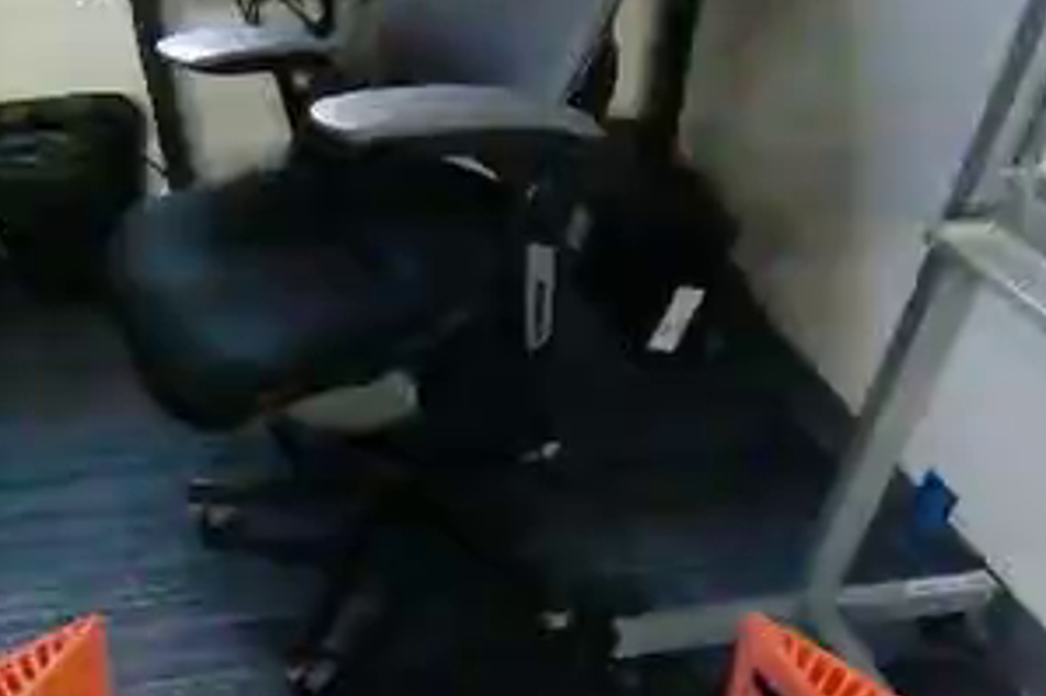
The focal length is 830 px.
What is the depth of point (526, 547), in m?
1.336
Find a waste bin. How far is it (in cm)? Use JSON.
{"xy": [57, 162], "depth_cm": 177.0}
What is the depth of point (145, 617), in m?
1.262
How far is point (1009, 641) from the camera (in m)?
1.143
